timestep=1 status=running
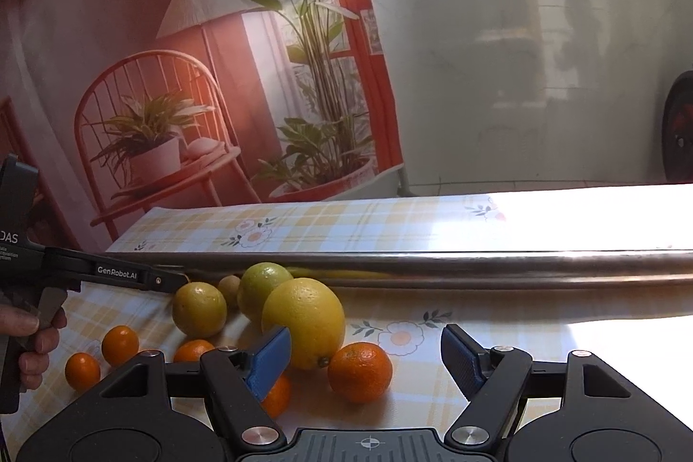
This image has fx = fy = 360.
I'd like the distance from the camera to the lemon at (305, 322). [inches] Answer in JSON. {"estimate_in": 8.0}
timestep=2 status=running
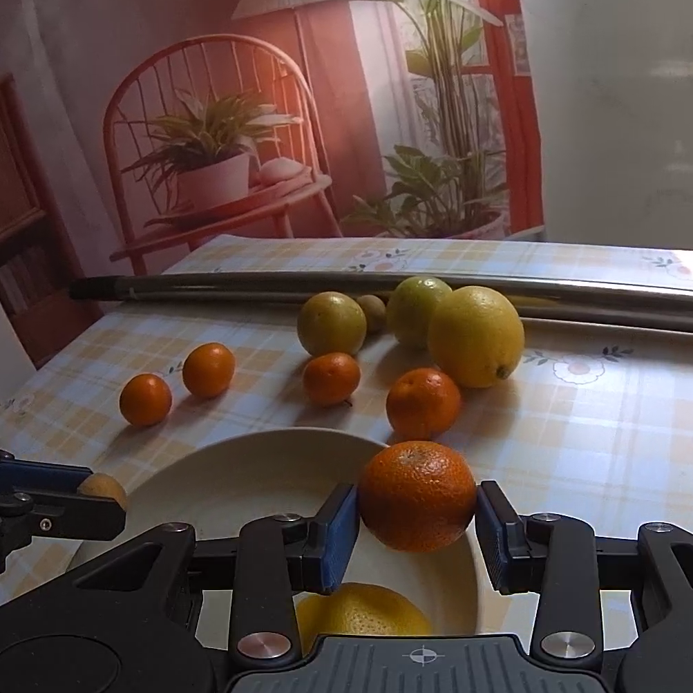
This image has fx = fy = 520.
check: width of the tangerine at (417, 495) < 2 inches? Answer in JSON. {"estimate": true}
